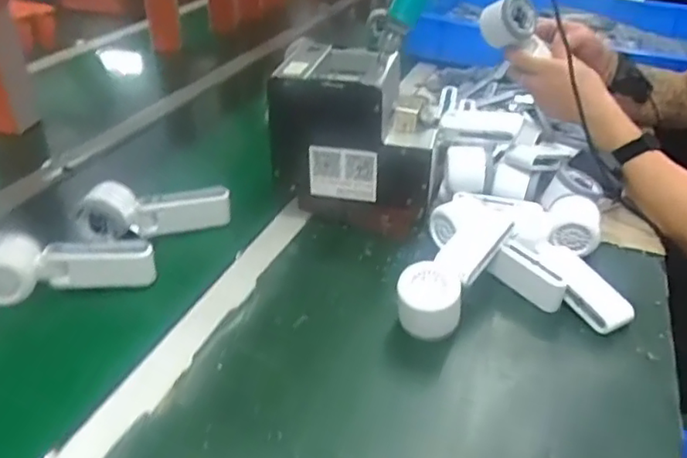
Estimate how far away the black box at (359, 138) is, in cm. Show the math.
Opposite edges: (353, 47), (354, 226)
Real size ≈ 20.9 cm
Size in pixels = √((354 − 353)² + (226 − 47)²) = 179 px
Focal length ≈ 610 px
Depth = focal length × real size ÷ size in pixels = 610 × 20.9 ÷ 179 = 71.2 cm
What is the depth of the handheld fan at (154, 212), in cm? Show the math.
Opposite edges: (74, 210), (231, 210)
Real size ≈ 17.8 cm
Size in pixels = 231 − 74 = 157 px
Depth = focal length × real size ÷ size in pixels = 610 × 17.8 ÷ 157 = 69.2 cm
